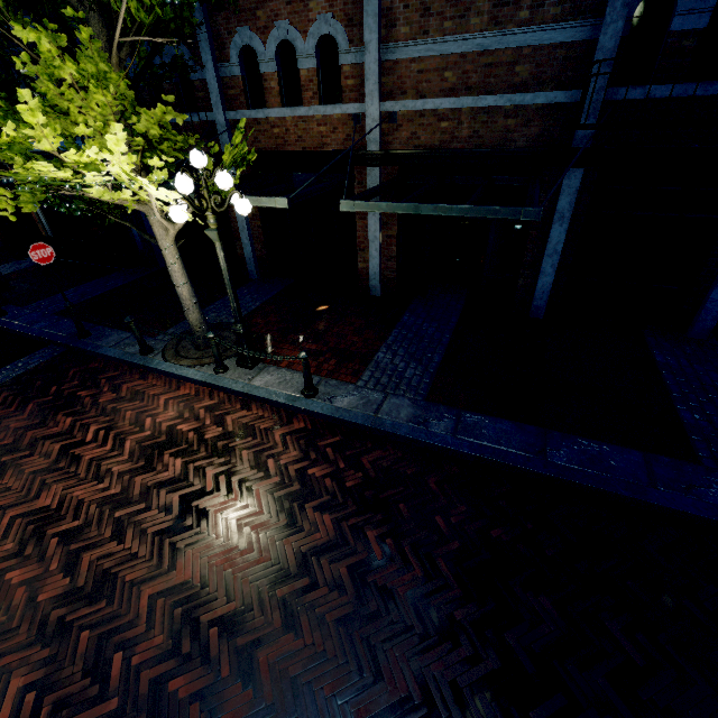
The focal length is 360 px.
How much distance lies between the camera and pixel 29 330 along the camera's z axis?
871 cm

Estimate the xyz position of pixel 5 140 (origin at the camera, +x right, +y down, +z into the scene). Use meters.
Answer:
(-4.02, -2.48, 4.08)

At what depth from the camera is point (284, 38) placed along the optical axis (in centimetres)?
747

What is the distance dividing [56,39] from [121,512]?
5620mm

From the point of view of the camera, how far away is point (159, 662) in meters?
3.35

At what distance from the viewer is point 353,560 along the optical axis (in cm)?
405

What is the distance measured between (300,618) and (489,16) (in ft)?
30.4

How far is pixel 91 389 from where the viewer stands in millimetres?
6887

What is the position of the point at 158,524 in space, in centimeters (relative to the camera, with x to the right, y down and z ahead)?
(-251, 208, 451)

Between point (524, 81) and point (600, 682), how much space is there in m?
8.46

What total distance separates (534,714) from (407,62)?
950 centimetres

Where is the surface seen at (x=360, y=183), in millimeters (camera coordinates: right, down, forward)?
(40, -4134, 8453)

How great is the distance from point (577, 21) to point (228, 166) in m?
6.01

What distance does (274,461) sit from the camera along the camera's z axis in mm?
5266

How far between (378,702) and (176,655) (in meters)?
1.92

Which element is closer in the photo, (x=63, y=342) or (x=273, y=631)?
(x=273, y=631)

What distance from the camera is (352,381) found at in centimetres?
657

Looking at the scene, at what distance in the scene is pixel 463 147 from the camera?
7273 mm

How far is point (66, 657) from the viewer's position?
3.40 m

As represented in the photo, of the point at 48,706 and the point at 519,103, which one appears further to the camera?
the point at 519,103

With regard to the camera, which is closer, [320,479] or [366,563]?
[366,563]

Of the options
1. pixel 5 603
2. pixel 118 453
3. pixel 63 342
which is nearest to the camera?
pixel 5 603

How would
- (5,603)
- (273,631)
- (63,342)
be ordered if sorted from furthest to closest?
(63,342) > (5,603) > (273,631)
